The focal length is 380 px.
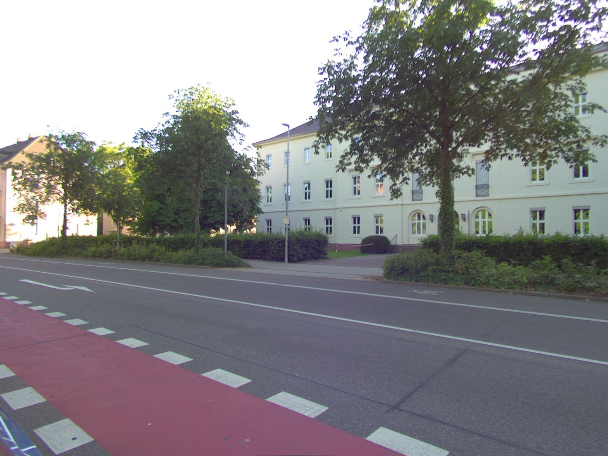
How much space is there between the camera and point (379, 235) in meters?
37.3

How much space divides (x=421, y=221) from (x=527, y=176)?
30.1 ft

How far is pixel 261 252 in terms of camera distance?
25258mm

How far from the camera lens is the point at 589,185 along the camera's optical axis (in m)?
26.7

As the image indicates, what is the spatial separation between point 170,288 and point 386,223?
2842 centimetres

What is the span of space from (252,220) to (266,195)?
1296cm

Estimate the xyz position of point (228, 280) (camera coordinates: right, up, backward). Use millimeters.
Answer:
(-2690, -1817, -13581)

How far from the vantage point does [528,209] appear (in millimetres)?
29032

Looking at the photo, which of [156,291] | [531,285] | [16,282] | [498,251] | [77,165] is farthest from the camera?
[77,165]

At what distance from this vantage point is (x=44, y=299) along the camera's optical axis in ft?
29.0

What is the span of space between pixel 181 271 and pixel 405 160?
11.4m

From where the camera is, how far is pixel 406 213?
35520 millimetres

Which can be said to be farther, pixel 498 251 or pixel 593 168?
pixel 593 168

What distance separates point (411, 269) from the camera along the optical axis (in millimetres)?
13201

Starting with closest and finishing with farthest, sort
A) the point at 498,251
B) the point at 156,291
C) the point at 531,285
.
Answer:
the point at 156,291, the point at 531,285, the point at 498,251

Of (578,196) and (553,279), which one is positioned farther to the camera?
(578,196)

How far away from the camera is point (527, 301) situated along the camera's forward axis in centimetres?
927

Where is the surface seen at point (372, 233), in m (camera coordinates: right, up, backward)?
(6.76, -0.48, -37.59)

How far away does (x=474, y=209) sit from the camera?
31614mm

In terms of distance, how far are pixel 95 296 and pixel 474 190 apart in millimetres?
29910

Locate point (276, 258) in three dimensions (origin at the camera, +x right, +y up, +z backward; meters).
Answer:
(-1.73, -1.89, -24.30)

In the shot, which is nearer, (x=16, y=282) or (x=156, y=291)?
(x=156, y=291)

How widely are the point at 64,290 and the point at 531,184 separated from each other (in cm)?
3057
